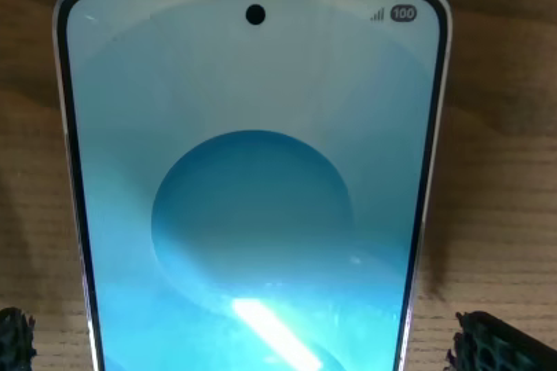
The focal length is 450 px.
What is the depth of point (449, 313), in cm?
10.9
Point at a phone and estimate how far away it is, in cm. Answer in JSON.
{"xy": [252, 87], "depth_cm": 8.3}
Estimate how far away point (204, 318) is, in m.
0.10
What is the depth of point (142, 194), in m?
0.09
